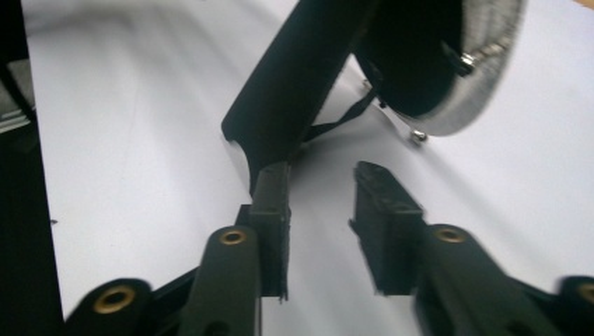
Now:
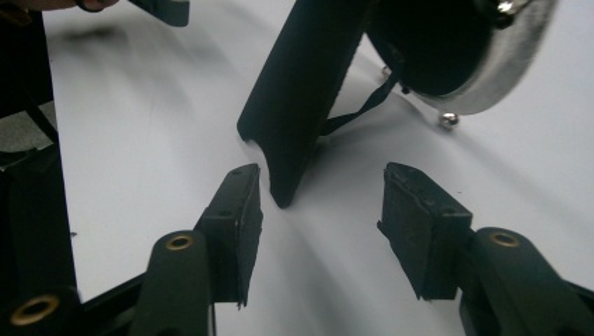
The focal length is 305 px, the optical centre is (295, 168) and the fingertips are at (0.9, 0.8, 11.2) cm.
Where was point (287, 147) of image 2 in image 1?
[269, 152]
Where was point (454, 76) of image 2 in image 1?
[424, 101]
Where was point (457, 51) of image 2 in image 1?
[425, 80]
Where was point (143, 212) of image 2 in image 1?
[126, 203]
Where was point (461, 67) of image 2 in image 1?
[431, 96]
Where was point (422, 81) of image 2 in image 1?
[397, 100]
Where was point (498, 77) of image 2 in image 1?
[460, 111]
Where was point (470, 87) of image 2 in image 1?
[437, 114]
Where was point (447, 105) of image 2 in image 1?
[418, 125]
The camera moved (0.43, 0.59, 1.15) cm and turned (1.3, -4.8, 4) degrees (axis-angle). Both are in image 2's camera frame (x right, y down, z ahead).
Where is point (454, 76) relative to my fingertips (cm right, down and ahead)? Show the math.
Match in image 1: (424, 101)
Lens distortion: small
Corrected for the turn = (424, 101) rotated by (-1.3, 4.8, -4) degrees = (449, 96)
Parallax in y = 96 − 76 = 20 px
Pixels from centre = 96 − 168 = -72 px
Depth = (focal length × move down − pixels from centre × move ahead) / parallax = (305 × 0.59 − (-72) × 1.15) / 20 = (179.95 − (-82.8)) / 20 = 262.75 / 20 = 13.1 cm
Right of the camera = (x − centre x) × depth / focal length = (454 − 295) × 13.1 / 305 = 6.8 cm
Down from the camera = (y − centre y) × depth / focal length = (76 − 168) × 13.1 / 305 = -4.0 cm
Offset = (right, down, depth) − fingertips = (6.8, -4.0, 13.1) − (0.9, 0.8, 11.2) = (5.9, -4.8, 1.9) cm
Between the fingers? no
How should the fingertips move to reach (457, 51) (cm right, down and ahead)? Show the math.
Match in image 1: (425, 80)
Lens distortion: small
Corrected for the turn = (425, 80) rotated by (-1.3, 4.8, -4) degrees = (449, 74)
Parallax in y = 74 − 51 = 23 px
Pixels from centre = 74 − 168 = -94 px
Depth = (focal length × move down − pixels from centre × move ahead) / parallax = (305 × 0.59 − (-94) × 1.15) / 23 = (179.95 − (-108.1)) / 23 = 288.05 / 23 = 12.5 cm
Right of the camera = (x − centre x) × depth / focal length = (457 − 295) × 12.5 / 305 = 6.6 cm
Down from the camera = (y − centre y) × depth / focal length = (51 − 168) × 12.5 / 305 = -4.8 cm
Offset = (right, down, depth) − fingertips = (6.6, -4.8, 12.5) − (0.9, 0.8, 11.2) = (5.7, -5.6, 1.3) cm
Between the fingers? no
